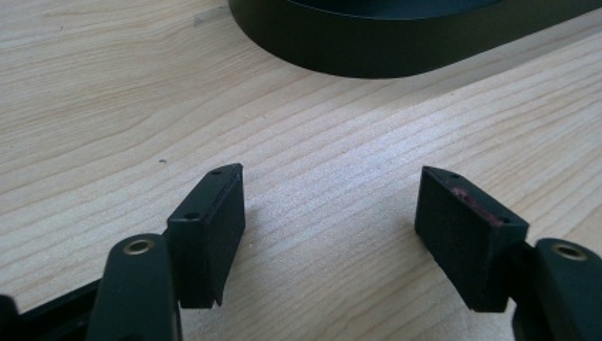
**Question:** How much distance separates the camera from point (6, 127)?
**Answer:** Maybe 13 cm.

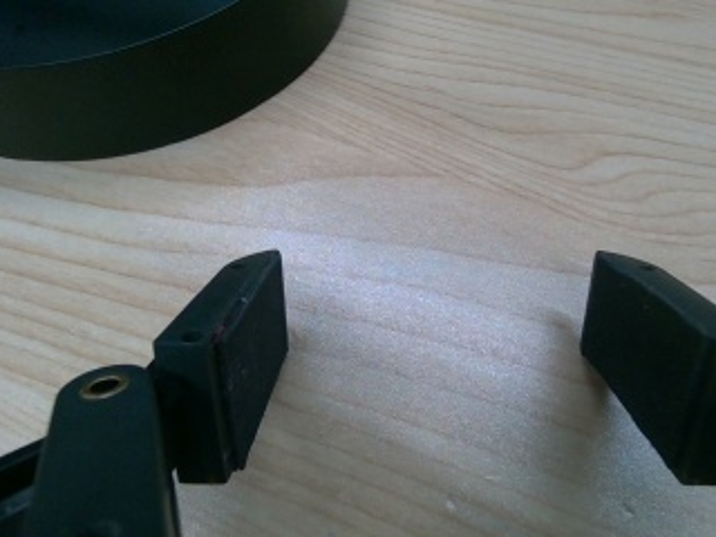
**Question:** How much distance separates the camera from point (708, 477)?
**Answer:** Maybe 6 cm.

